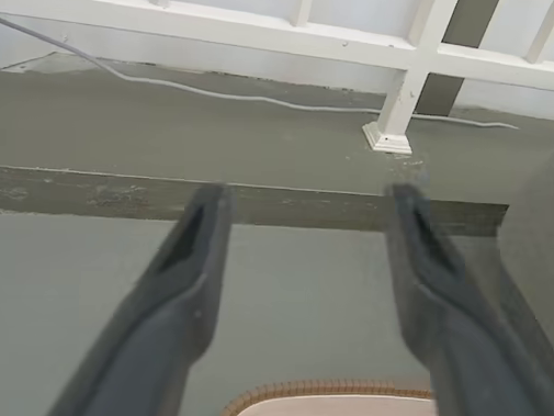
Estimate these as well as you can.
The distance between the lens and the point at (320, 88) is 1018 mm.
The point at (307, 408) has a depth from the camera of 471 mm.
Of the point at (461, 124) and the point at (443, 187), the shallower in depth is the point at (443, 187).
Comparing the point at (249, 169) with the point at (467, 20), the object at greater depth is the point at (467, 20).
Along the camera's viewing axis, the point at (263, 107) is 919 mm out.
